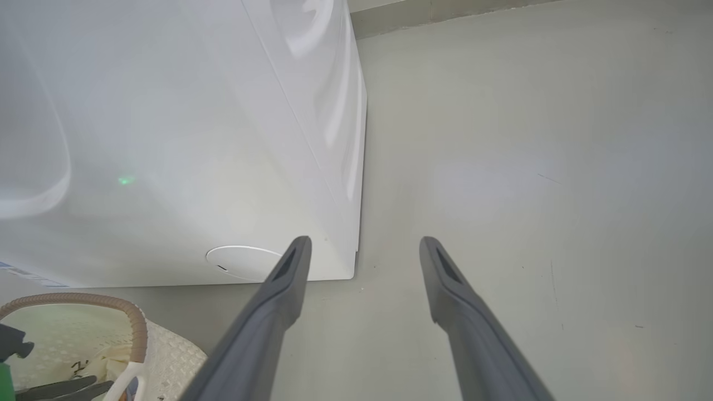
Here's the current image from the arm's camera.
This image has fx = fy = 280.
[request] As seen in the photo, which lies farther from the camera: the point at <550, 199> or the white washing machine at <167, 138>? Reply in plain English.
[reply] The farther one is the point at <550, 199>.
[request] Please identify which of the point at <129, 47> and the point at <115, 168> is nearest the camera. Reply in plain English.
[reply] That's the point at <129, 47>.
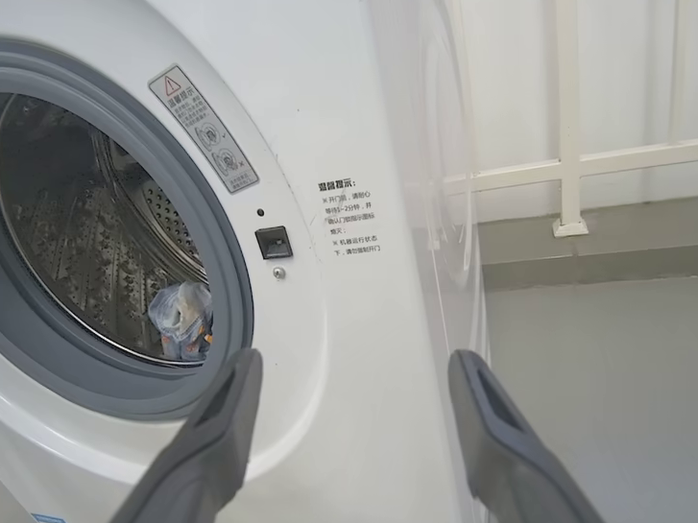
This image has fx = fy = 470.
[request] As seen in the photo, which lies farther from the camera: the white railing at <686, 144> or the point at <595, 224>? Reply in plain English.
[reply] The farther one is the point at <595, 224>.
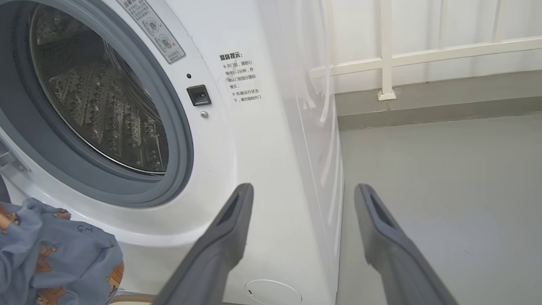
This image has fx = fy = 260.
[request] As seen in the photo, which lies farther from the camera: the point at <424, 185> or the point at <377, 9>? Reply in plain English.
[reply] The farther one is the point at <377, 9>.
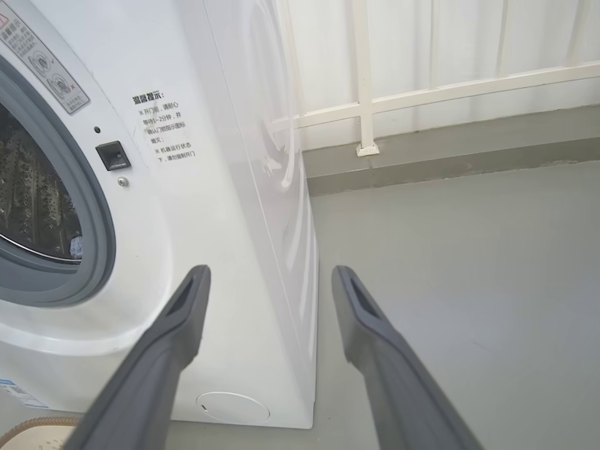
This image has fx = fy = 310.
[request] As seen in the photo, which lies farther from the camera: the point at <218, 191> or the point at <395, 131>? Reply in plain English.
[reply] The farther one is the point at <395, 131>.
